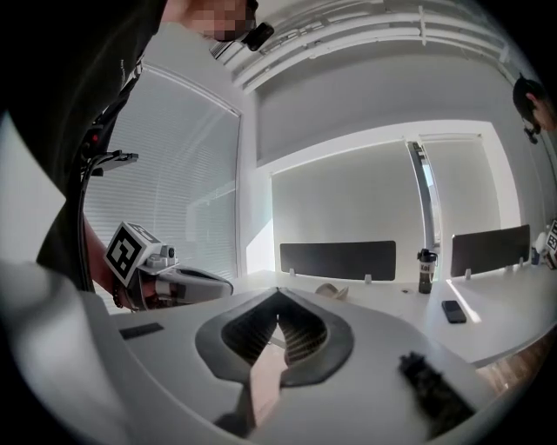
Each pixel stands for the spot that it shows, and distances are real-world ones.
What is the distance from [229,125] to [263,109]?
2.285ft

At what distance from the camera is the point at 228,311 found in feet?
0.22

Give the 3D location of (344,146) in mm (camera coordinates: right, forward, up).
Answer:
(521, 934, 615)

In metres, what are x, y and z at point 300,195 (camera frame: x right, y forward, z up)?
(0.182, 1.174, 0.237)

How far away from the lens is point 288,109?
1.18 metres

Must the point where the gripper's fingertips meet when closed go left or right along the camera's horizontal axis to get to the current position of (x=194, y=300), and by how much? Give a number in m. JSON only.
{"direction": "left", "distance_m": 0.109}

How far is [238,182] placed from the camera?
1079 millimetres

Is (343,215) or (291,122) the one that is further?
(291,122)

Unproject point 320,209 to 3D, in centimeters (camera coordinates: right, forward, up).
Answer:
(33.2, 106.2, 10.1)

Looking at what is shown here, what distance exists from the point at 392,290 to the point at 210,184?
132.7 cm

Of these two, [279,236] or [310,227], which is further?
[279,236]

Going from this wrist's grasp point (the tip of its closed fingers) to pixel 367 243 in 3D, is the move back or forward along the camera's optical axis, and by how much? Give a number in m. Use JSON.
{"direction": "forward", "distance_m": 0.576}

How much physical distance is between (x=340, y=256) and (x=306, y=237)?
382 millimetres

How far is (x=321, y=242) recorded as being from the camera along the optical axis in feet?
3.40

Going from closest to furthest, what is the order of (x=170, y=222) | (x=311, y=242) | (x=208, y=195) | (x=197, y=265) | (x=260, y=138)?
(x=170, y=222) < (x=197, y=265) < (x=208, y=195) < (x=311, y=242) < (x=260, y=138)

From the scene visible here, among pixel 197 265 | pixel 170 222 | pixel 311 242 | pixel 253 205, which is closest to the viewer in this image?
pixel 170 222

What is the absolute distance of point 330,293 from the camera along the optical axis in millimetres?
604

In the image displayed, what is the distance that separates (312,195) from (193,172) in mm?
946

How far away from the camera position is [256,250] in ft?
3.85

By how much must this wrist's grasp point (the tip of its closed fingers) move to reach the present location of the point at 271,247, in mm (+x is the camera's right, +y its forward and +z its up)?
(-91, 1213, -214)

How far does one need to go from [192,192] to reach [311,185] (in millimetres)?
937

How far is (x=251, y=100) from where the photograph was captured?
1327 millimetres

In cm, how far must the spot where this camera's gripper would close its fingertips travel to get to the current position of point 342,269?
80.8

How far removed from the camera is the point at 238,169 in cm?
109.2

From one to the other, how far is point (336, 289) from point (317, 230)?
0.53 m

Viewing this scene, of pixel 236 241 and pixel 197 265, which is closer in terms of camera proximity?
pixel 197 265

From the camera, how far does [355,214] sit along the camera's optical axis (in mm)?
905
